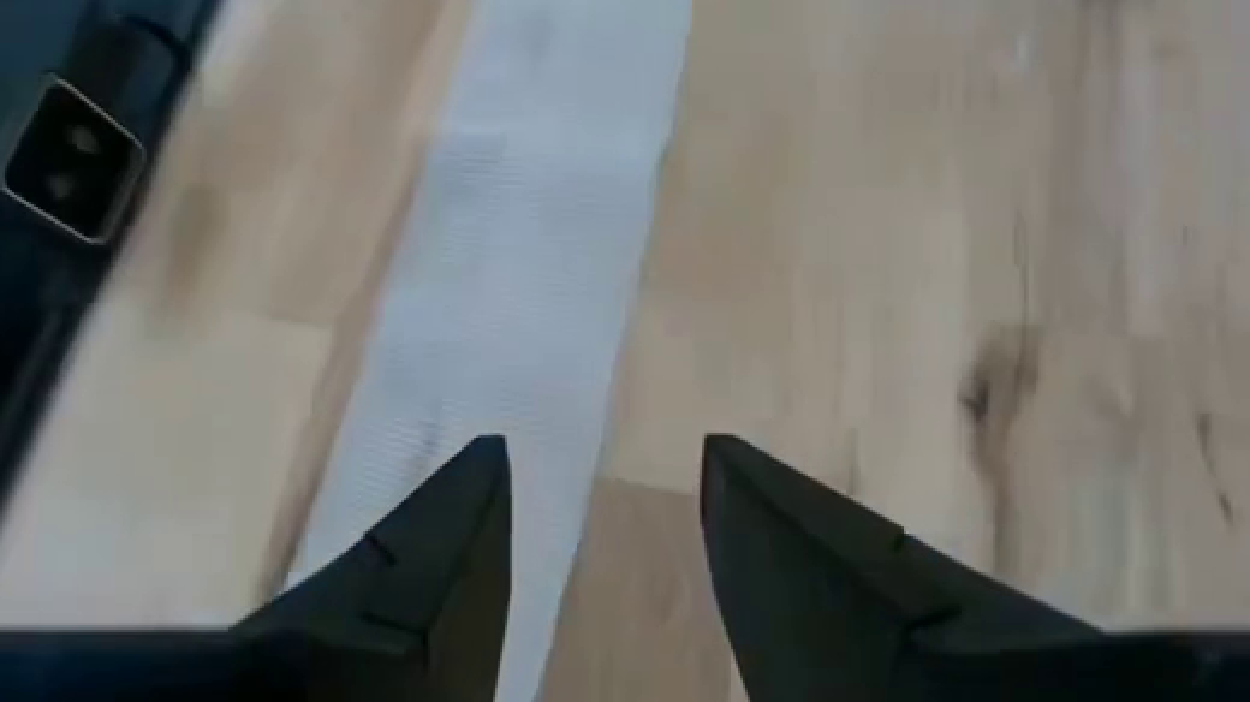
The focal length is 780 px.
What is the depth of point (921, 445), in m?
0.189
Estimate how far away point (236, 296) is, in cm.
25.2
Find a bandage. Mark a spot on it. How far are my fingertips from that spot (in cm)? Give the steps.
Where the fingertips would meet: at (610, 478), depth ≈ 10.9 cm
Bandage: at (539, 234), depth ≈ 23.4 cm
Forward = object depth - fingertip depth = 23.4 - 10.9 = 12.5 cm
Right of the fingertips ≈ -0.9 cm
Down from the fingertips ≈ -5.2 cm
Distance = √(forward² + right² + down²) = √(12.5² + (-0.9)² + (-5.2)²) = 13.6 cm
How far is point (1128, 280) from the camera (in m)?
0.191
